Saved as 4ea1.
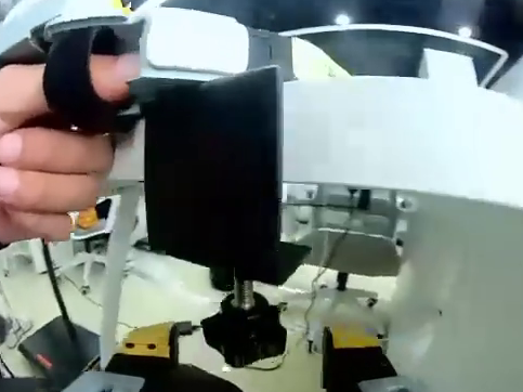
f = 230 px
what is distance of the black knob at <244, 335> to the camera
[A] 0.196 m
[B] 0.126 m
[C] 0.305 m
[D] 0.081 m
D
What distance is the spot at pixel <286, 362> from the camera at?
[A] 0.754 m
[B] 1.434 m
A
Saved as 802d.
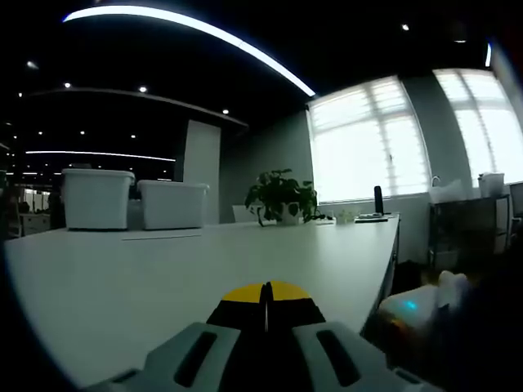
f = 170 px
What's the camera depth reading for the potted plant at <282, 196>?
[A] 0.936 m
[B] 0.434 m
A
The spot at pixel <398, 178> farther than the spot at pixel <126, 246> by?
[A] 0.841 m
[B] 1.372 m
B
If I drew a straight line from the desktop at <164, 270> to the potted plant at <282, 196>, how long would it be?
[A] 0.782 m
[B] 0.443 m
A
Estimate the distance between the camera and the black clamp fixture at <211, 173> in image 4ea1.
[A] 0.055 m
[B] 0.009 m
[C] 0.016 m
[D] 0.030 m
A
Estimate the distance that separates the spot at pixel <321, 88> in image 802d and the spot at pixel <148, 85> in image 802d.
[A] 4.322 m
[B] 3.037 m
B
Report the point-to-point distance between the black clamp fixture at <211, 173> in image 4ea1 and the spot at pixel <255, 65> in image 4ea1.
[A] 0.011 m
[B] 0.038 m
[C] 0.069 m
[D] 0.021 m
B
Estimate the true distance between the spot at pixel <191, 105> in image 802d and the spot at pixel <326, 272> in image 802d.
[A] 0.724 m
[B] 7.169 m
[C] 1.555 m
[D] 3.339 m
D
